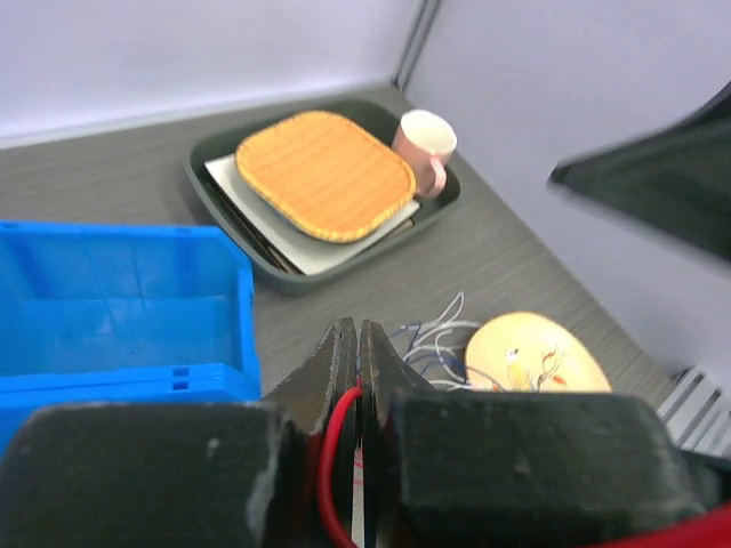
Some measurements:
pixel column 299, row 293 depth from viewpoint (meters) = 0.530
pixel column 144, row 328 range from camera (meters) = 0.460
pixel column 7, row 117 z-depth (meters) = 0.545
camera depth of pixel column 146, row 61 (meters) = 0.593
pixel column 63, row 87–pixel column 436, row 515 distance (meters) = 0.701
